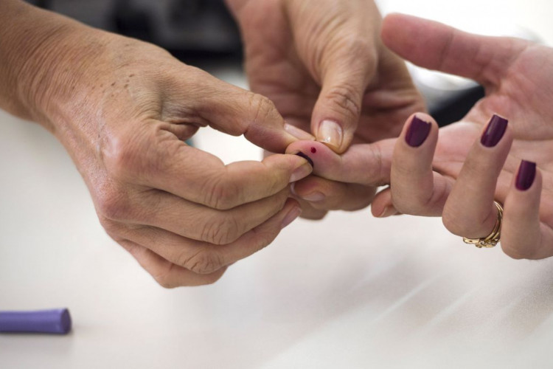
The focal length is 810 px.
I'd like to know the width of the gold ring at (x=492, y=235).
1.8 centimetres
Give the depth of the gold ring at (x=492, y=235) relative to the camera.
30.7 centimetres
